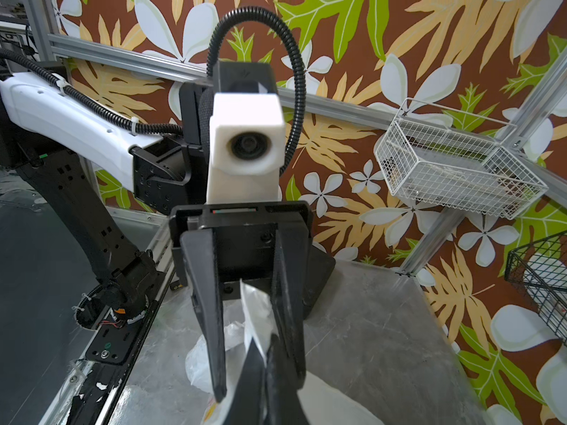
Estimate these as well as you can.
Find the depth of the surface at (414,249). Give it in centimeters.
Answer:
approximately 81.1 centimeters
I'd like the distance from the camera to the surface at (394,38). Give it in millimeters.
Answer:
approximately 483 millimeters
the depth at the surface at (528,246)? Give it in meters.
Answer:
approximately 0.539 meters
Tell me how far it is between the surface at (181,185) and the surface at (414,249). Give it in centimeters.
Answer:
approximately 79.3 centimeters
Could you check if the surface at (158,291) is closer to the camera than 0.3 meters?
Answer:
nope
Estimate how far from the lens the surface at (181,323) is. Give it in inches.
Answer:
approximately 19.6 inches
